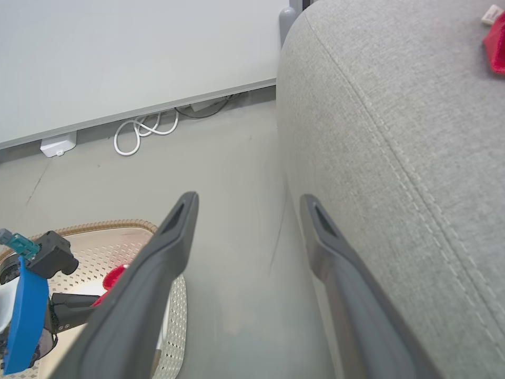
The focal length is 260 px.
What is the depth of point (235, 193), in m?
0.580
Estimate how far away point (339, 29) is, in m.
0.243
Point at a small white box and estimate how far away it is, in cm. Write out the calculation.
Pixel: (55, 145)
Edge pixels: (41, 150), (76, 141)
Size in the image = sqrt((76 - 41)**2 + (150 - 141)**2) = 36 px
Physical size ~ 10.1 cm
Distance from the camera = focal length * physical size / size in the image = 260 * 10.1 / 36 = 72.9 cm
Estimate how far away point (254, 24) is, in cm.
58.7
